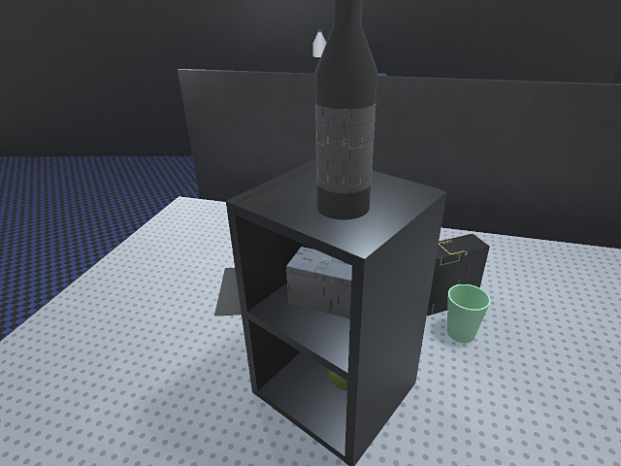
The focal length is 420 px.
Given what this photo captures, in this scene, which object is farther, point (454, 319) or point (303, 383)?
point (454, 319)

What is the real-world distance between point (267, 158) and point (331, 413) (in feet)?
3.510

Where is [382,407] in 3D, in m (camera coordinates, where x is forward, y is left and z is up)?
(0.742, -0.128, -0.307)

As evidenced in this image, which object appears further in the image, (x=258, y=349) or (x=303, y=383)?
(x=303, y=383)

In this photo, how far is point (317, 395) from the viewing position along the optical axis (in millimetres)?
827

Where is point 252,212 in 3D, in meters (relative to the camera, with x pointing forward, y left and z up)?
(0.600, 0.082, 0.030)

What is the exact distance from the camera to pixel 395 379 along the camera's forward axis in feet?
2.451

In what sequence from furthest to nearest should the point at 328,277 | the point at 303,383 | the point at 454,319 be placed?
the point at 454,319 → the point at 303,383 → the point at 328,277

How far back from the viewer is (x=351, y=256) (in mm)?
508

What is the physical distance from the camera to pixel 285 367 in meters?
0.889

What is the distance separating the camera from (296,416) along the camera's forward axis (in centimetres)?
79.0

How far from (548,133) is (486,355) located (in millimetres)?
784

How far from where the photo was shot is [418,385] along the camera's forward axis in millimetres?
863

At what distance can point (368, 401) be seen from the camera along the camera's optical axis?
2.198 ft

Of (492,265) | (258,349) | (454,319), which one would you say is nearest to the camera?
(258,349)

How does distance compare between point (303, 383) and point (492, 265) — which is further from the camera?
point (492, 265)

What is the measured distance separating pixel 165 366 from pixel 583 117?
135.1 cm

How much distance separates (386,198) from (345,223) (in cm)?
9.9

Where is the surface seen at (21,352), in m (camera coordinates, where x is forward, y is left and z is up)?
(0.962, 0.660, -0.274)

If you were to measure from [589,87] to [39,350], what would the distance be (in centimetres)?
161.4

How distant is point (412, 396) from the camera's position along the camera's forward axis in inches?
33.13

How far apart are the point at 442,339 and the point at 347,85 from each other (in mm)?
692

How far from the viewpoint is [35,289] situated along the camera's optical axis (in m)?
2.165
